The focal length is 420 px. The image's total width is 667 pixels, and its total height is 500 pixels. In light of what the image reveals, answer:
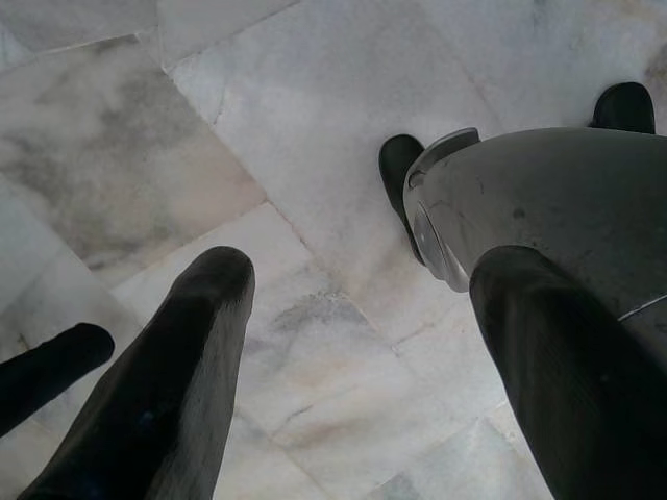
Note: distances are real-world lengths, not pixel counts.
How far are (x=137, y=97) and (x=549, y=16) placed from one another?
542 mm

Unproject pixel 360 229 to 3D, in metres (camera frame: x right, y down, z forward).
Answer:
(0.034, -0.035, 0.597)

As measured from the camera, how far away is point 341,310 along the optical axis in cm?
62.9

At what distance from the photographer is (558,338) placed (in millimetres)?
68

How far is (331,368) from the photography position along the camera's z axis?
2.144 ft

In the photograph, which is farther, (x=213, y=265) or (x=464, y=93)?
(x=464, y=93)

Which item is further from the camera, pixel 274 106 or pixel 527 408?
pixel 274 106

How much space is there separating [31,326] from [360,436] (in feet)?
1.847

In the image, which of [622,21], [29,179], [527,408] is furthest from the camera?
[29,179]

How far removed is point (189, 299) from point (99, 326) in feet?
2.256

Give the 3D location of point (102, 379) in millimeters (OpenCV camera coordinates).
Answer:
(-36, 19, 64)

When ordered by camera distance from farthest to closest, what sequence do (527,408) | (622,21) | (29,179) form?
(29,179) → (622,21) → (527,408)

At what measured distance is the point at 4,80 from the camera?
0.562 m

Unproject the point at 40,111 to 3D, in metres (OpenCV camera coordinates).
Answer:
(-0.410, -0.198, 0.570)

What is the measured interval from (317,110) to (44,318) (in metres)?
0.542

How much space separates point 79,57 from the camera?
1.790ft

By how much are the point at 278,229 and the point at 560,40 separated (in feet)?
1.448

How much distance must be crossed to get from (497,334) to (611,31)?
604 mm

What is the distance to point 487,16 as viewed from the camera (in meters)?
0.513

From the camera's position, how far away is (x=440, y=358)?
643mm

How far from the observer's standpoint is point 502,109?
1.801 feet

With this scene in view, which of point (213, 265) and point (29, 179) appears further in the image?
point (29, 179)

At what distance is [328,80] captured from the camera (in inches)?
21.41
